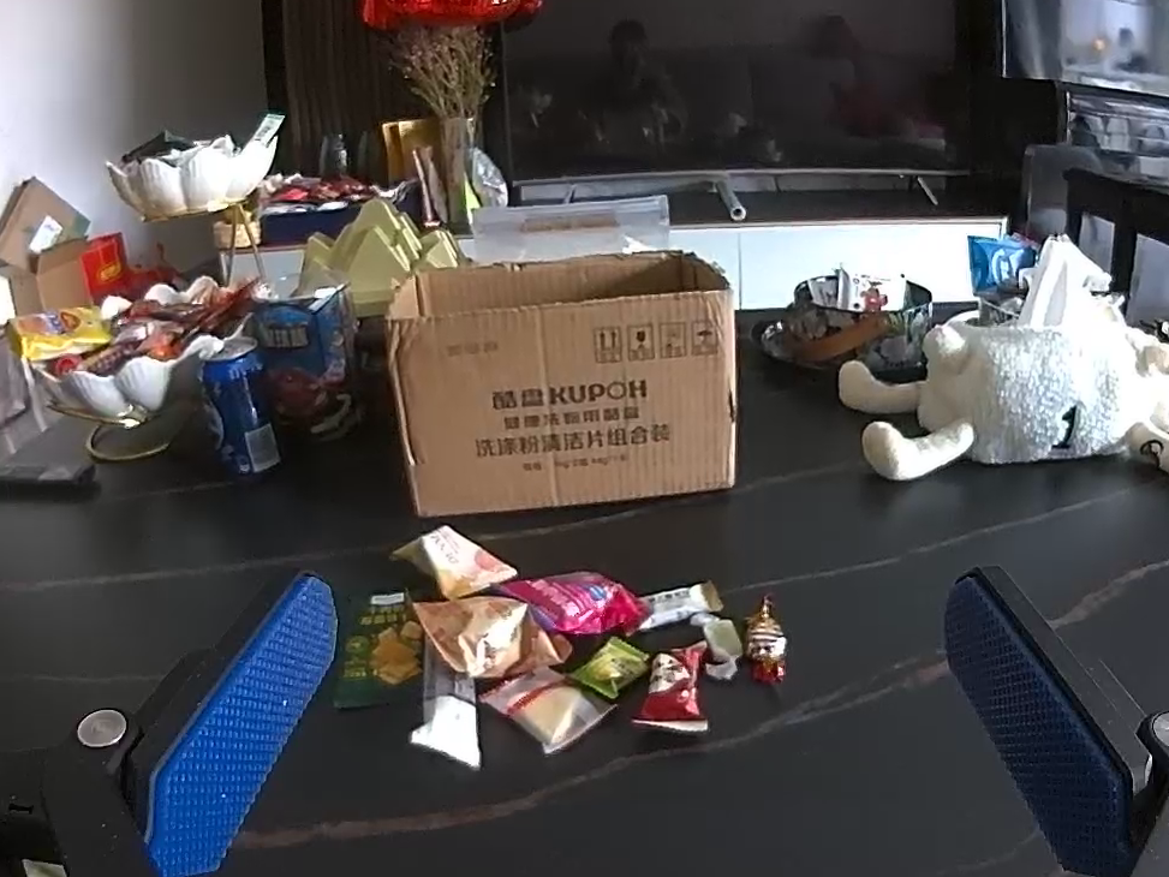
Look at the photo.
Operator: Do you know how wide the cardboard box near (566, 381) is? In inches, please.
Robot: around 9.0 inches
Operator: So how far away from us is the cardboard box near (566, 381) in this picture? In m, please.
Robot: around 0.483 metres
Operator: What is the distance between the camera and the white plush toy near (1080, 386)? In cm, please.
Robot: around 51.7 centimetres
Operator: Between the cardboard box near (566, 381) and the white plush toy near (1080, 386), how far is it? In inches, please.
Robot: around 15.8 inches
